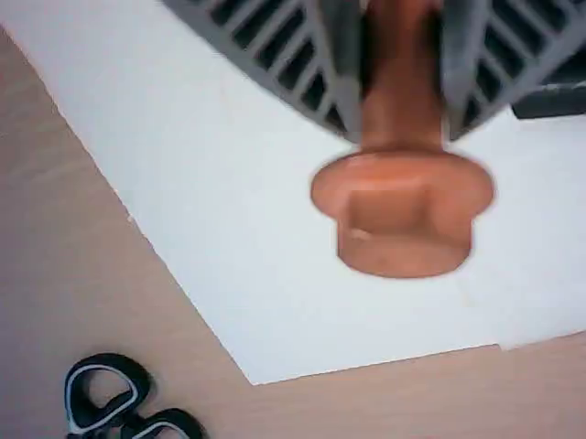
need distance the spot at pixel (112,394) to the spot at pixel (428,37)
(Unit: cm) 21.1
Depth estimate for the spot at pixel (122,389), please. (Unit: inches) 8.3
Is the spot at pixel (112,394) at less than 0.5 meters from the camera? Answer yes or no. yes
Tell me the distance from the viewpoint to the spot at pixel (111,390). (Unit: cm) 20.9
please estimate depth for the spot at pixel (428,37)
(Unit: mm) 84
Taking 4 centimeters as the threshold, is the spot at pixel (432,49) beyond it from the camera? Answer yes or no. yes
